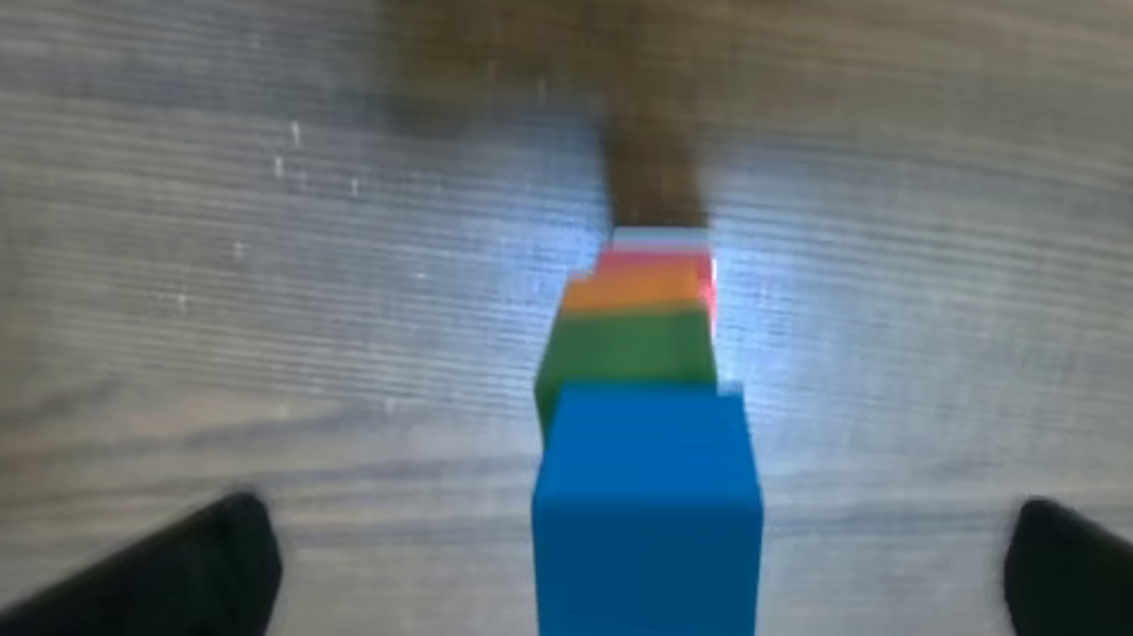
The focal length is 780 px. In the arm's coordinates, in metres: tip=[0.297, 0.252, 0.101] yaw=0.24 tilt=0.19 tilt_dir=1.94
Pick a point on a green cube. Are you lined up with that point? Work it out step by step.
Green cube: pixel (629, 351)
Where the gripper would land: (639, 526)
Offset right in the picture ≈ -0.003 m
Offset up in the picture ≈ 0.009 m
Picture right, in the arm's axes = (cos(yaw), sin(yaw)) = (cos(0.24), sin(0.24)) = (0.971, 0.238)
Picture up, in the arm's axes = (-sin(yaw), cos(yaw)) = (-0.238, 0.971)
Move = offset right * picture right + offset up * picture up = -0.003 * (0.971, 0.238) + 0.009 * (-0.238, 0.971) = (-0.005, 0.008) m
Target = tip + move = (0.297, 0.252) + (-0.005, 0.008) = (0.292, 0.260) m
Length of the move = sqrt((-0.005)^2 + 0.008^2) = 0.009 m
Lined up (within 0.02 m)? 0.009 < 0.02, so yes
